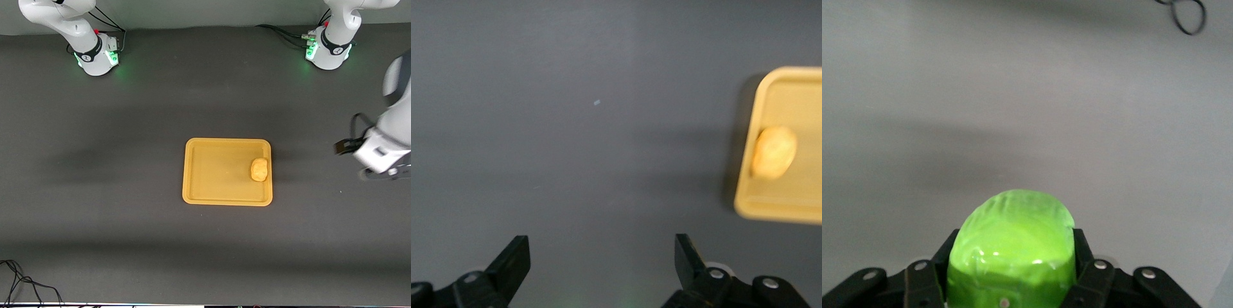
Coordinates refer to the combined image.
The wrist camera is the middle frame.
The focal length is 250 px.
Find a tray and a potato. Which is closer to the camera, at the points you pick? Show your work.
Tray: at (789, 209), depth ≈ 46.4 cm
Potato: at (774, 150), depth ≈ 40.0 cm
Depths: 40.0 < 46.4
Answer: potato
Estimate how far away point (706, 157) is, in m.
0.461
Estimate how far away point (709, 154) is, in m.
0.459
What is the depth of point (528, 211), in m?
0.536
